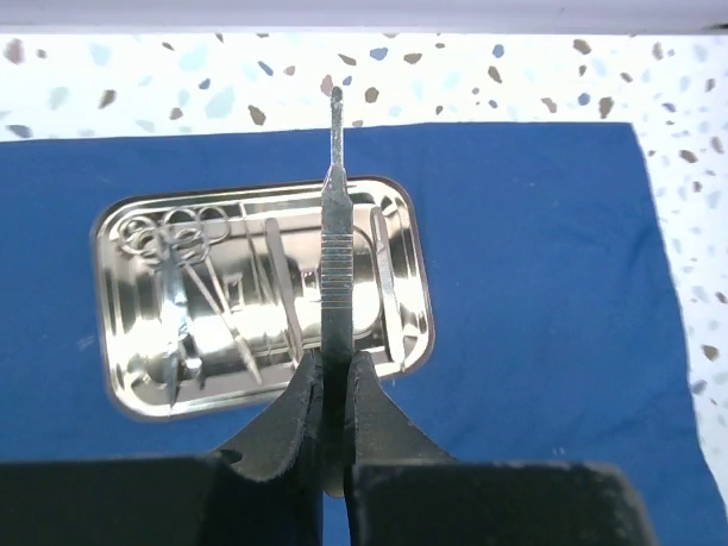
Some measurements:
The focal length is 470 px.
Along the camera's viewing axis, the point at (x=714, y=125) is 499 millimeters out.
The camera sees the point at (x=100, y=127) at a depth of 359 millimeters.
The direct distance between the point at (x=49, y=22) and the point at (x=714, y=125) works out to 644 millimeters.
